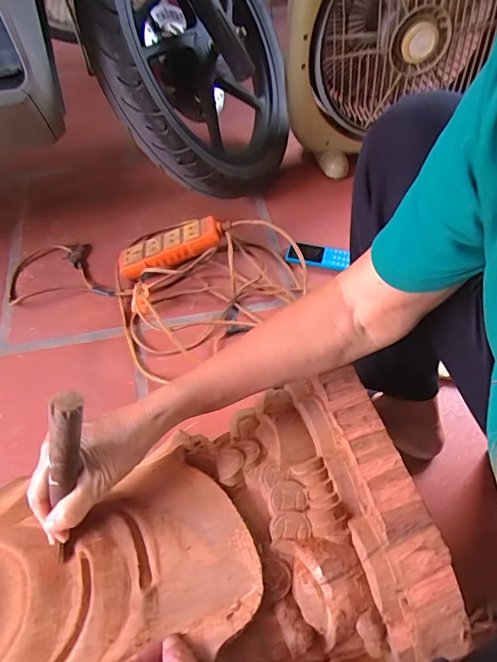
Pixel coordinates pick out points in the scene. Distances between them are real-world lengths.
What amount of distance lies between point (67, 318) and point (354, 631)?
64.0 cm

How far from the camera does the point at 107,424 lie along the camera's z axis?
1.235ft

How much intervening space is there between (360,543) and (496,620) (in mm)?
283

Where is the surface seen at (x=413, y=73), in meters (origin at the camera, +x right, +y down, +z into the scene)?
(0.334, -0.520, 0.896)

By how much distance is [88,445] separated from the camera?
1.187 ft

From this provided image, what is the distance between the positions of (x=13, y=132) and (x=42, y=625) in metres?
0.626

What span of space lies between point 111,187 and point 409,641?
3.263ft

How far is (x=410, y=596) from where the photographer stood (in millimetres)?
362

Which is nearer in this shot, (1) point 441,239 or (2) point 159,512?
(1) point 441,239

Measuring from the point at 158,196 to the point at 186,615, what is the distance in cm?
83.4

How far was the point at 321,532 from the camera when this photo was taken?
390 mm

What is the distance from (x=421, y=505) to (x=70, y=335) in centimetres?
60.5

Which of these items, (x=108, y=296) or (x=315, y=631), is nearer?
(x=315, y=631)

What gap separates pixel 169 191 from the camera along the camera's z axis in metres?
1.016

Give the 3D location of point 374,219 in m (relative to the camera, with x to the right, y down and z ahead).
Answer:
(0.114, -0.101, 0.400)

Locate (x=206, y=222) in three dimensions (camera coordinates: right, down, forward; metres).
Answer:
(-0.074, -0.192, 0.784)

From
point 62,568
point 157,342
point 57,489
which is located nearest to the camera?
point 57,489

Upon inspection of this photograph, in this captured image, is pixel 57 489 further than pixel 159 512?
No

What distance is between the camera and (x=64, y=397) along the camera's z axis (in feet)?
1.035

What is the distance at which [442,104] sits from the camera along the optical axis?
0.361 m

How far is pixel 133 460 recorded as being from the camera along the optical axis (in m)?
0.375

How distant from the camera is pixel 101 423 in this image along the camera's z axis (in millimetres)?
377

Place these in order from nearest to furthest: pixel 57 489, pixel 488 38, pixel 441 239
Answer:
pixel 441 239, pixel 57 489, pixel 488 38
